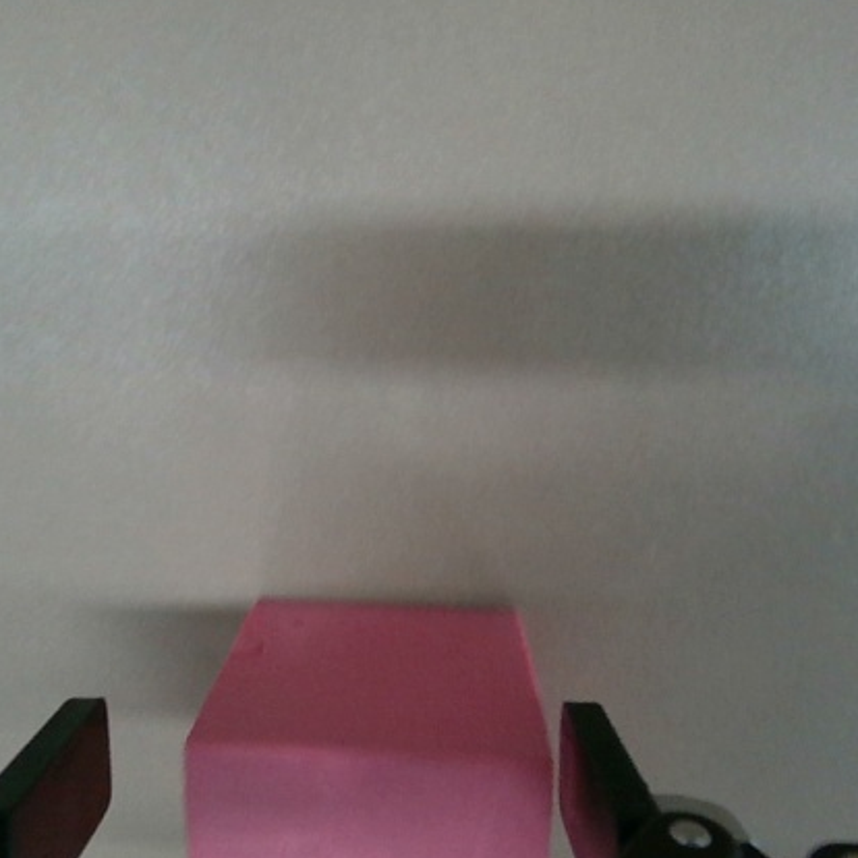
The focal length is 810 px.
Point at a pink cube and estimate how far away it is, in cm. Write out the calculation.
Location: (369, 759)
Edge pixels: (185, 766), (550, 766)
Apparent span = 550 - 185 = 365 px
Real span ≈ 5.8 cm
Depth = focal length × real span / apparent span = 810 × 5.8 / 365 = 12.9 cm
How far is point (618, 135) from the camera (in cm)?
16.0
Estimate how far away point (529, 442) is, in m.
0.173
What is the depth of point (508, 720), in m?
0.138
